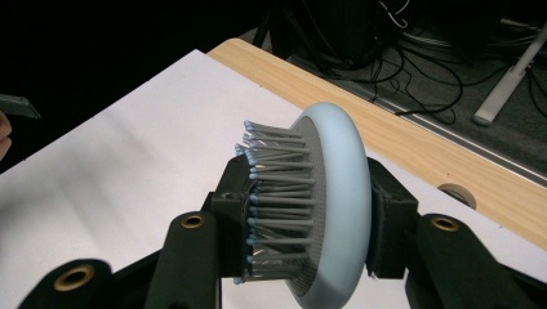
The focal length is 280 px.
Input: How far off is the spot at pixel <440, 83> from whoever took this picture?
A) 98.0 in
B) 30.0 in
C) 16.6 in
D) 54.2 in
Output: D) 54.2 in
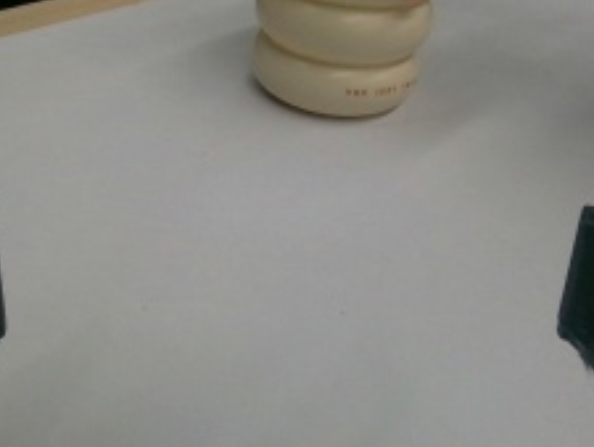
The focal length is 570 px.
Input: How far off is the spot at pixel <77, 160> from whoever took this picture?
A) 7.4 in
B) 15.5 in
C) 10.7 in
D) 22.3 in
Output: C) 10.7 in
